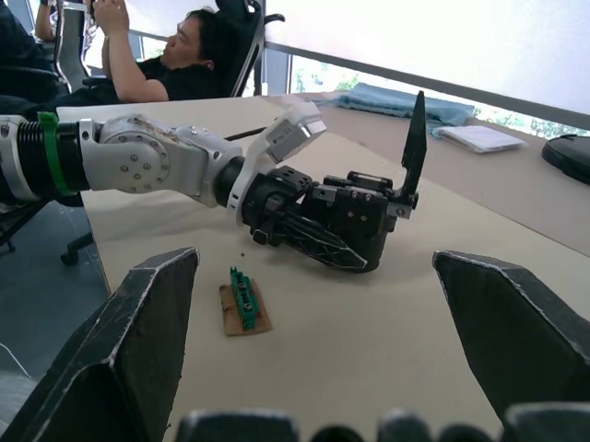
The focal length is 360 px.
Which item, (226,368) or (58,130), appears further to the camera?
(58,130)

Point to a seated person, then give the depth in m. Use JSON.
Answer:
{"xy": [175, 64], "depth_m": 1.235}

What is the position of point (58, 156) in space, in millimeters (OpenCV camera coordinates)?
(-180, -47, 272)

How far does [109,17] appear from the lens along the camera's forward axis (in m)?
1.044

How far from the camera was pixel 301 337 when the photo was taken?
231mm

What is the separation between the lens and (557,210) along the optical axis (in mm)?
427

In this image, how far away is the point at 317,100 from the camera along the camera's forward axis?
2.706 feet

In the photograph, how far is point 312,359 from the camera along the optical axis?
0.711 feet

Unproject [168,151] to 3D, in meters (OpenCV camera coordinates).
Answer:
(-0.103, -0.054, 0.291)

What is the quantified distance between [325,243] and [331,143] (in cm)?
33.3

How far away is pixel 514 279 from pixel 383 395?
0.498ft

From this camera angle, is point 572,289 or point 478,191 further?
point 478,191

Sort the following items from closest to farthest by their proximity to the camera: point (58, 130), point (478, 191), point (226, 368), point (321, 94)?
point (226, 368)
point (58, 130)
point (478, 191)
point (321, 94)

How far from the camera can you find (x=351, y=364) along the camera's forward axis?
216 mm

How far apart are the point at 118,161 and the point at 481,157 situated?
525 millimetres

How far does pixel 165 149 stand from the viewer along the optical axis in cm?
29.0

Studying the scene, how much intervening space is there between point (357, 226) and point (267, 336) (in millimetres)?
102

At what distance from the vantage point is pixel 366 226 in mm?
268
